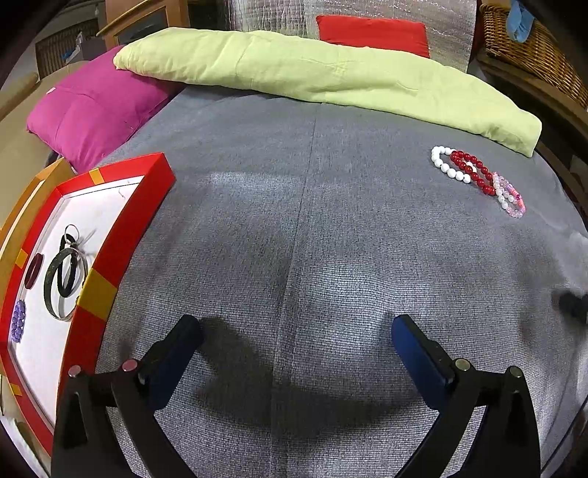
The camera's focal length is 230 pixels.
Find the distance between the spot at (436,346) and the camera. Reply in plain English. The depth of the spot at (436,346) is 7.1 centimeters.
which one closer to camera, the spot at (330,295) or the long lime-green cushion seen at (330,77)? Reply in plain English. Between the spot at (330,295) and the long lime-green cushion seen at (330,77), the lens is nearest to the spot at (330,295).
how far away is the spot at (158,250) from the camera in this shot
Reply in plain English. The distance from the camera to the spot at (158,250) is 13.7 centimeters.
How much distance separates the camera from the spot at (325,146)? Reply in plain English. The spot at (325,146) is at a depth of 20.4 centimeters.
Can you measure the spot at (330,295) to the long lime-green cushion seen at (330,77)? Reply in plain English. The long lime-green cushion seen at (330,77) lies at a distance from the spot at (330,295) of about 31.4 centimeters.
